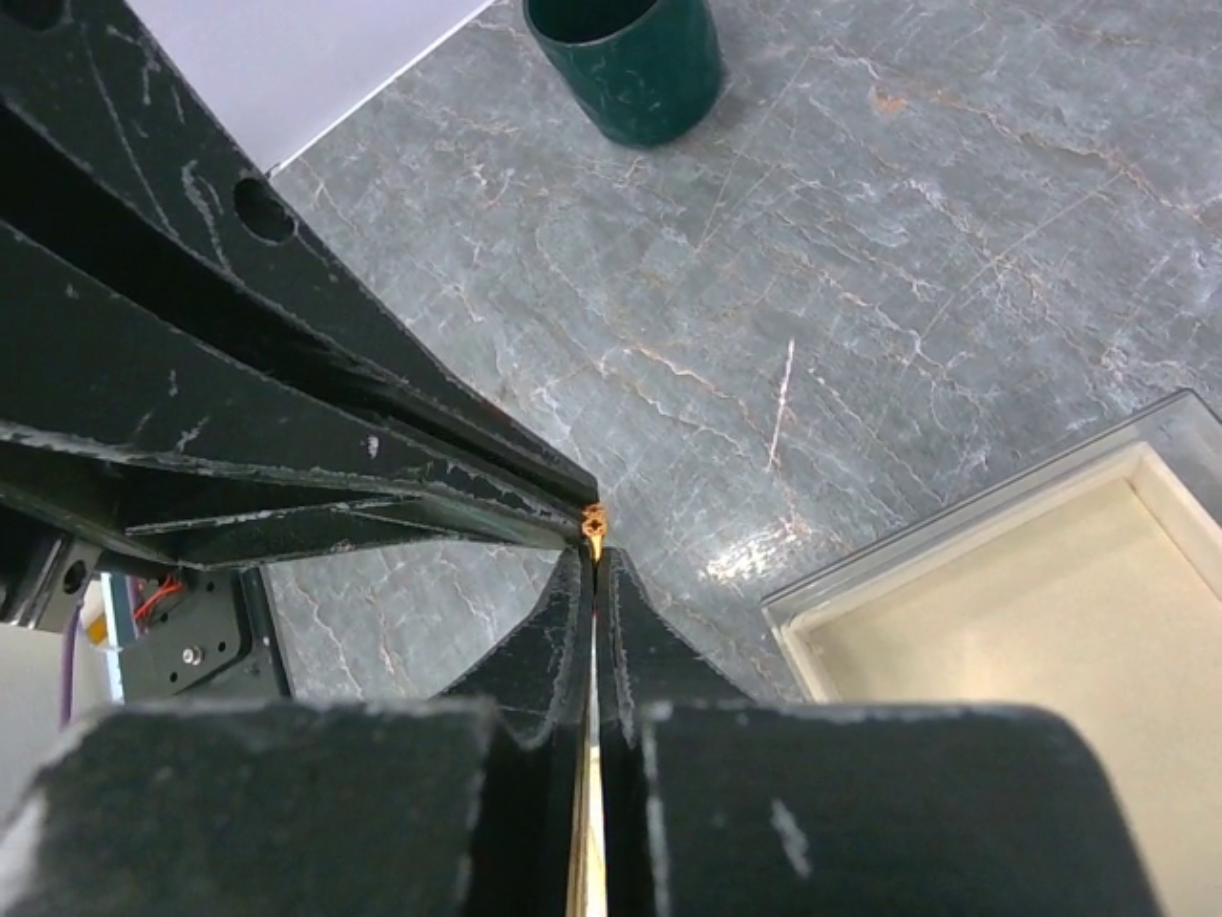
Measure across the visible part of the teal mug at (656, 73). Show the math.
Real size ~ 8.8 cm
Edge pixels: (562, 73), (720, 73)
Size in pixels = 720 - 562 = 158 px
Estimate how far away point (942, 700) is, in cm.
26.0
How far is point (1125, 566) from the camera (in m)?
0.249
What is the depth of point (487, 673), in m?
0.086
